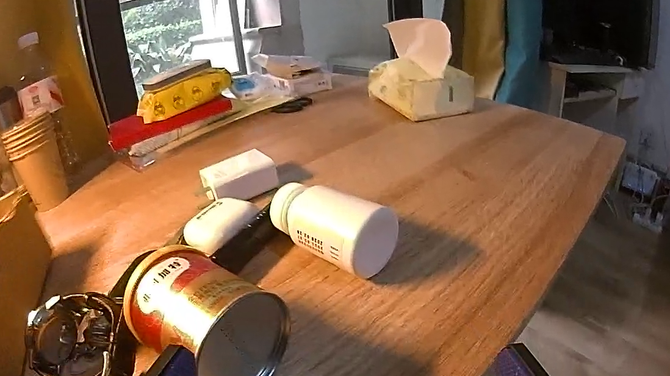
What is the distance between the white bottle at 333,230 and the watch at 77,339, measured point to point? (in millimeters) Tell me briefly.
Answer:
roughly 165 mm
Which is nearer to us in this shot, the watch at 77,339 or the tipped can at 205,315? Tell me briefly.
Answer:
The tipped can is closer.
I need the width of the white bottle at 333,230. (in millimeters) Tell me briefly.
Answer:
I'd estimate 40 mm.
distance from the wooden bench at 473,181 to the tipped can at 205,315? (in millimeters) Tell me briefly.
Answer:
Around 243 mm, point to point.
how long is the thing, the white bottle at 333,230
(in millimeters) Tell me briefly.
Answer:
I'd say 83 mm.
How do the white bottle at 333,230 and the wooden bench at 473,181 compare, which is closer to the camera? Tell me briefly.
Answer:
I'd say the white bottle.
